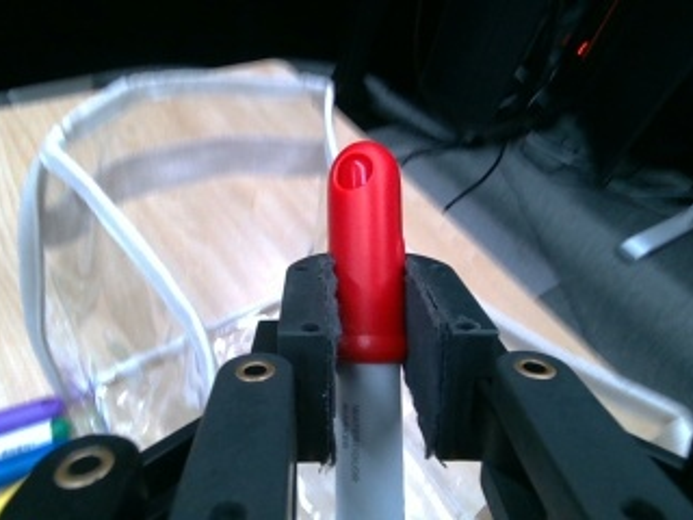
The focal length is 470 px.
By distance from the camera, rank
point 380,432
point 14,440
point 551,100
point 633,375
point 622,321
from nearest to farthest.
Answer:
point 380,432 < point 14,440 < point 633,375 < point 622,321 < point 551,100

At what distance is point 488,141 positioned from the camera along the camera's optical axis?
1839mm

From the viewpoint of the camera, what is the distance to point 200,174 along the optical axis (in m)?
0.284

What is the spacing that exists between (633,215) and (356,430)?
191.3cm

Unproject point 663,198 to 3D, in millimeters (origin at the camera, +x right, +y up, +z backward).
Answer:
(1158, 226, -1762)

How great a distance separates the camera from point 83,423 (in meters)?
0.305

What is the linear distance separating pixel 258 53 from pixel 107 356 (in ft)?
4.137

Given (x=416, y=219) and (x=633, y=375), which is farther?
(x=633, y=375)

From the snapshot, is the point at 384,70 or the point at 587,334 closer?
the point at 587,334

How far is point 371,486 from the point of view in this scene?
9.1 centimetres

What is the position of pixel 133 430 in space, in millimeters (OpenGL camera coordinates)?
(-143, -114, -309)

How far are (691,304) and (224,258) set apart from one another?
5.095 feet

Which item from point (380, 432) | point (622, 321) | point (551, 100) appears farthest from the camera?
point (551, 100)

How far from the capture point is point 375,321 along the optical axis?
9.6cm

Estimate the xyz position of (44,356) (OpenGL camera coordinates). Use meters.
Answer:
(-0.172, -0.055, -0.259)

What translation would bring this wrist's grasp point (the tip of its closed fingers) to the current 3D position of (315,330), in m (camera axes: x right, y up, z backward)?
(-0.009, -0.005, 0.038)

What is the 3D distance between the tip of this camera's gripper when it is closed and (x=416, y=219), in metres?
0.398

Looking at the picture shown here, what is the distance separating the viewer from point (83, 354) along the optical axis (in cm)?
33.5

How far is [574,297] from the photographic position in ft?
4.555

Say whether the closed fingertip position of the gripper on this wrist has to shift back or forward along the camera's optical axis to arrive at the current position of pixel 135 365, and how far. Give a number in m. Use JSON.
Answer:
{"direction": "forward", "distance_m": 0.220}

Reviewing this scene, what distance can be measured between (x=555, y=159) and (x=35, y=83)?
66.58 inches

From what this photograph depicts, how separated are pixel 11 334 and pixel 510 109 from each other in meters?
1.769

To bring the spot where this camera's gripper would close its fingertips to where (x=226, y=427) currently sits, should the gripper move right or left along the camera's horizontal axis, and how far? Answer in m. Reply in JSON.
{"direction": "left", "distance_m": 0.018}

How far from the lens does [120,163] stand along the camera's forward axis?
9.68 inches

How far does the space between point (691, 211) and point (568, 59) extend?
0.692 metres

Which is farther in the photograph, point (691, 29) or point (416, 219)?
point (691, 29)

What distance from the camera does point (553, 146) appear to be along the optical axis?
1.866 metres
